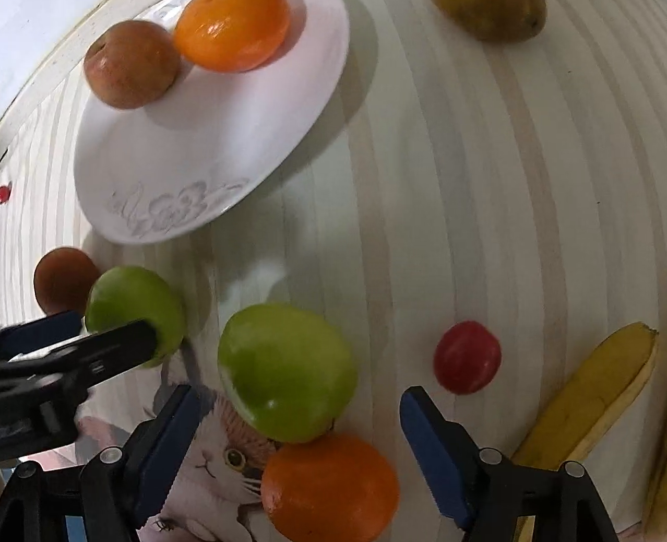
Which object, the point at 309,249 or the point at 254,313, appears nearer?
the point at 254,313

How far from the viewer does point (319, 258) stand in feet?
0.507

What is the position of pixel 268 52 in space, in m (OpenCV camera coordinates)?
(-0.030, -0.116, 0.139)

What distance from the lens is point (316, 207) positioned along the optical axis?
15.5 centimetres

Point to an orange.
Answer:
[231, 24]

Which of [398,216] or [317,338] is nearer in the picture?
[317,338]

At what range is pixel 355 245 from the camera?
15.0cm

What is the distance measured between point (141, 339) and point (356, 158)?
0.423 ft

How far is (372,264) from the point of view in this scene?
5.82 inches

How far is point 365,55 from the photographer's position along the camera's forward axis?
149 millimetres

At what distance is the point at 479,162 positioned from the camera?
0.444ft

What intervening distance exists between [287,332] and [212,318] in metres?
0.073

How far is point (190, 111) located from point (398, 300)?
0.168 metres

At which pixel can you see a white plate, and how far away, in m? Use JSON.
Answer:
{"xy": [248, 148], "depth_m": 0.159}

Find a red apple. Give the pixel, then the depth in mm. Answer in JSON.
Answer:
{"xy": [132, 63], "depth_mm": 129}

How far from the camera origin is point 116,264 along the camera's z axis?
194 millimetres

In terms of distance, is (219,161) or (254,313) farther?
(219,161)

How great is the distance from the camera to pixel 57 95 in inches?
9.58

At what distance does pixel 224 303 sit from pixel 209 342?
0.084 ft

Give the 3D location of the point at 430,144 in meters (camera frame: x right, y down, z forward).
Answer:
(0.047, -0.060, 0.141)
